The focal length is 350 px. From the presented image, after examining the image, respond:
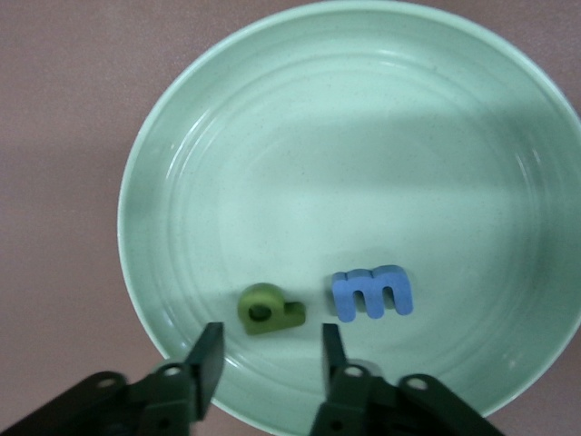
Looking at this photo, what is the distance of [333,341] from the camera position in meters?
0.142

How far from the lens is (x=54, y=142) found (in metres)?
0.174

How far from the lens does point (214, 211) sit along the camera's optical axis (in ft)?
0.558

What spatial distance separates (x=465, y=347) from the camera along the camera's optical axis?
17.3 cm

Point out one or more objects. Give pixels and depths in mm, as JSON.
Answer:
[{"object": "green plate", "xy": [300, 119], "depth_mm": 154}]

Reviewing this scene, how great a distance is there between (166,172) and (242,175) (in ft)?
0.112

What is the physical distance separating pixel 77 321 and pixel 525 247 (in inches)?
9.44

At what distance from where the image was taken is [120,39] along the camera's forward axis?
156mm

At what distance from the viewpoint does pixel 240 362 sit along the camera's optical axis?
190 mm

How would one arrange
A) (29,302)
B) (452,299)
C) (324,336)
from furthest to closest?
(29,302) > (452,299) > (324,336)

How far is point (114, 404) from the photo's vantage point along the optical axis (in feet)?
0.341

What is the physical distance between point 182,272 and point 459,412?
13.3 centimetres

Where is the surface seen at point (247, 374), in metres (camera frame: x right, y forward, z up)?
(-0.025, 0.190, -0.083)

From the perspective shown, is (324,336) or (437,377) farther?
(437,377)

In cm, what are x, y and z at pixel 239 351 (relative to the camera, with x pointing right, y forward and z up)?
(-2.9, 19.0, -7.0)

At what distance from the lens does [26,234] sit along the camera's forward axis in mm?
191

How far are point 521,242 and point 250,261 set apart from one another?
125mm

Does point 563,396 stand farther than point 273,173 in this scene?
Yes
